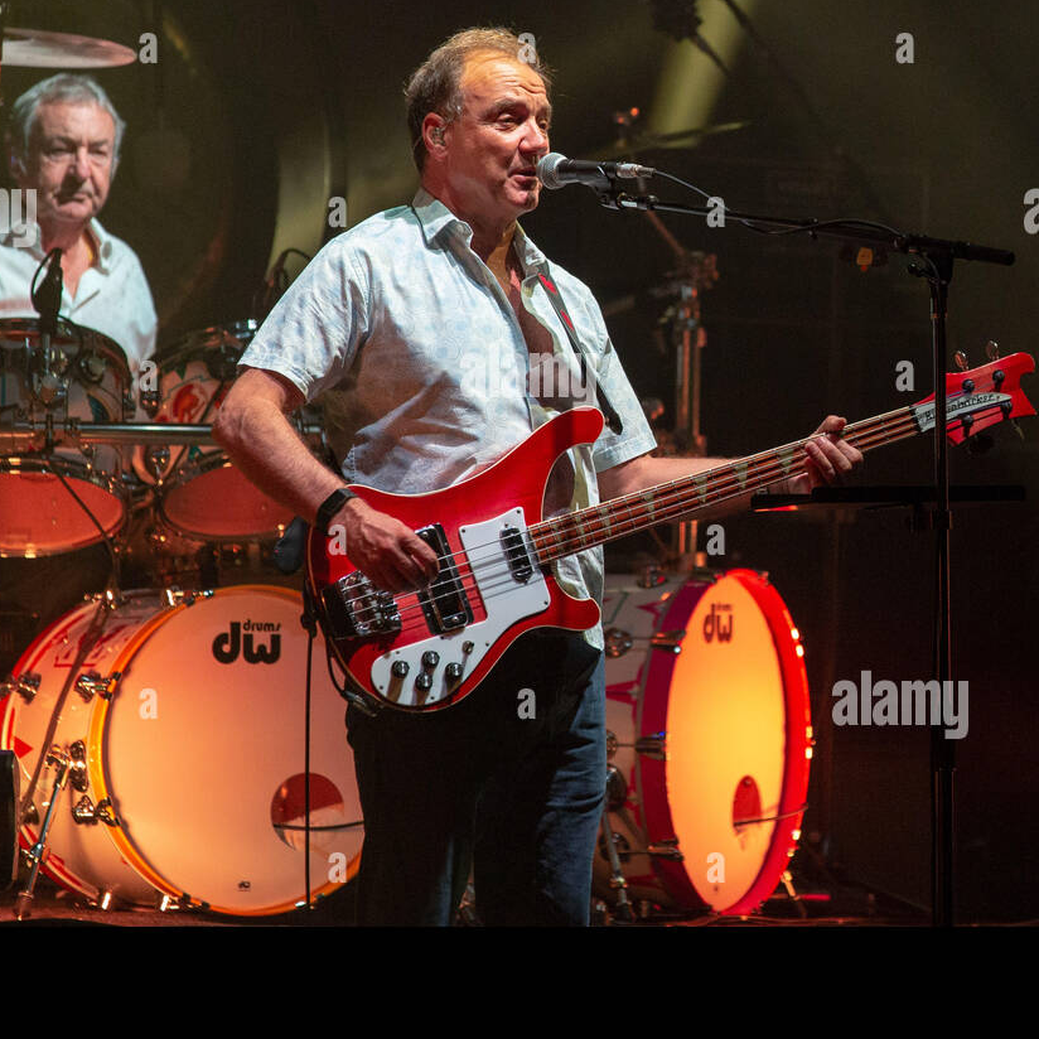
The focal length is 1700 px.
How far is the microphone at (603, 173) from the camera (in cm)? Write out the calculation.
Edge pixels: (537, 170), (653, 174)
True span across the view ≈ 20.9 cm
Apparent span = √((653 - 537)² + (174 - 170)²) = 116 px
Depth = focal length × true span / apparent span = 1700 × 20.9 / 116 = 306.3 cm
